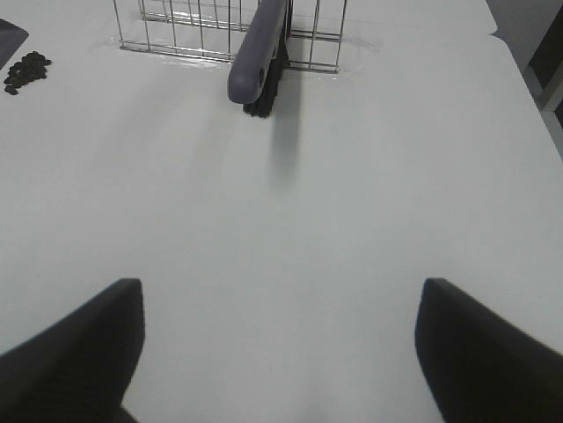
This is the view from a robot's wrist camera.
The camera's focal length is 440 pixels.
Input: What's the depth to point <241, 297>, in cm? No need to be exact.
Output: Approximately 37 cm
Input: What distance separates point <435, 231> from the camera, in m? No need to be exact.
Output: Approximately 0.42 m
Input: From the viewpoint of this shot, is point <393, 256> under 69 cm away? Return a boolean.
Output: True
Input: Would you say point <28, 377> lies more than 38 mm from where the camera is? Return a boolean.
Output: True
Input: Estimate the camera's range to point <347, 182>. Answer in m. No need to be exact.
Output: Approximately 0.46 m
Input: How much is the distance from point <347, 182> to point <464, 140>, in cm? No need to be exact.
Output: Approximately 16 cm
